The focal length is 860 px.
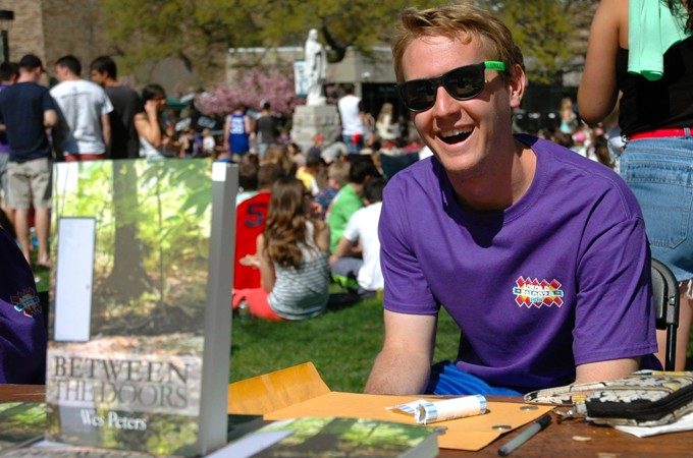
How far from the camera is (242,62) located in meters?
38.7

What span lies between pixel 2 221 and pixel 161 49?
100 feet

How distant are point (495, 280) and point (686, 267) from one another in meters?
1.00

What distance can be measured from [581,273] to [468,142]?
412mm

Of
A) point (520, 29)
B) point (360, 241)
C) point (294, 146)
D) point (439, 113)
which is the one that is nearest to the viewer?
point (439, 113)

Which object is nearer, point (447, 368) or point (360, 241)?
point (447, 368)

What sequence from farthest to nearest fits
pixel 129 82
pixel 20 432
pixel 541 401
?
pixel 129 82
pixel 541 401
pixel 20 432

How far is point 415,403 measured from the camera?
151cm

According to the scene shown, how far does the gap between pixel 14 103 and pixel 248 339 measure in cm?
417

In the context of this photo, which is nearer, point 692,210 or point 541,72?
point 692,210

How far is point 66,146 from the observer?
885 cm

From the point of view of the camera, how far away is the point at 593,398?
4.53ft

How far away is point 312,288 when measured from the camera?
669 centimetres

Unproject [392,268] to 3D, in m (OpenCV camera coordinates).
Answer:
(0.13, 0.11, 2.40)

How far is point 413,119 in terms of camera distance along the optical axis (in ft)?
7.13

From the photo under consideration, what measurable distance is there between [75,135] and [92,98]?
42 cm

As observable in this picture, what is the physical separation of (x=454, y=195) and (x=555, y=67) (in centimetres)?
2781

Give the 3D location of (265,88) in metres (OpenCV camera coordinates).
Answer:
(-3.53, -6.15, 37.62)

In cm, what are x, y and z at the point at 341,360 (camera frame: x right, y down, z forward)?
(-3, 81, 533)

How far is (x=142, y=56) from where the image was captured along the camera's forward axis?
32.7 metres

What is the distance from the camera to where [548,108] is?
34000 millimetres

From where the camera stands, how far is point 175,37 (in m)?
32.1

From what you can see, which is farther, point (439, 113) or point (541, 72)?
point (541, 72)
